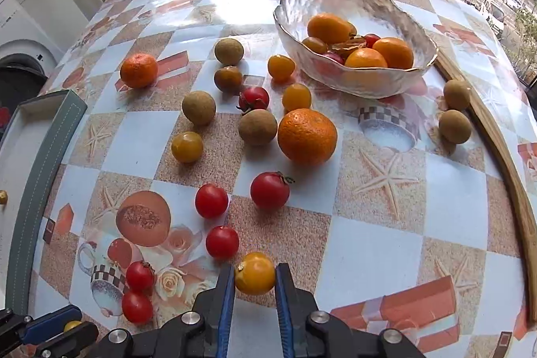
- The red cherry tomato at 212,199 or the orange at 306,134, which is larger in reality?
= orange
- For a robot that picked up the red cherry tomato at 212,199, which way would it carry it to reach the orange at 306,134, left or right in the frame?
= right
- Using the red cherry tomato at 212,199 as the anchor, which vertical direction in the image is the orange at 306,134? Answer up or down.
= up
